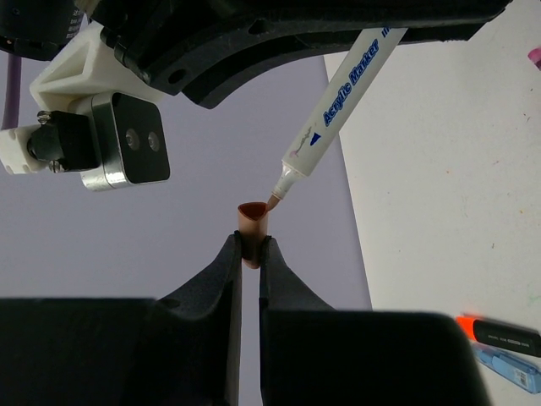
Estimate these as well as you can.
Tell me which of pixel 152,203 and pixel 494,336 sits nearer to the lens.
Pixel 494,336, it seems.
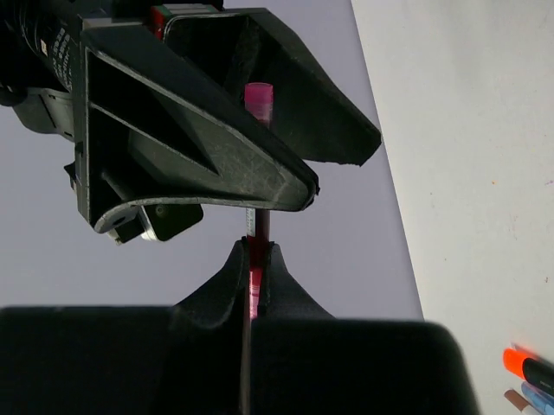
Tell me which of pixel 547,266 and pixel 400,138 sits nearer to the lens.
Pixel 547,266, it seems.
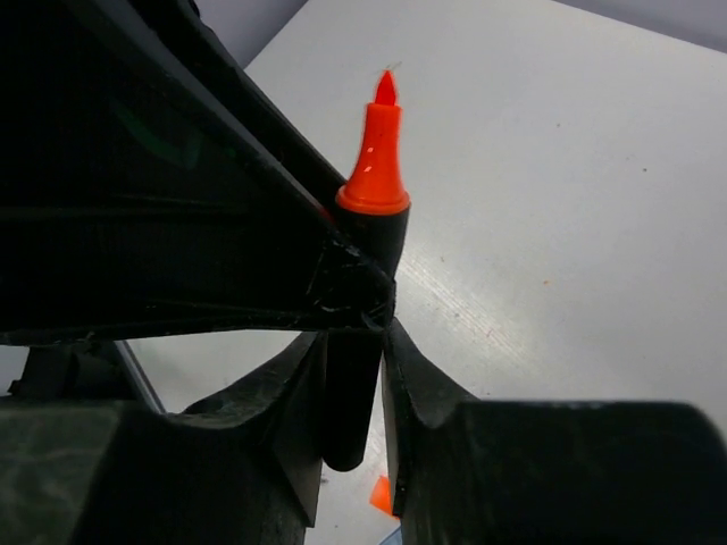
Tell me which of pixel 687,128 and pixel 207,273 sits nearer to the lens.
Pixel 207,273, it seems.
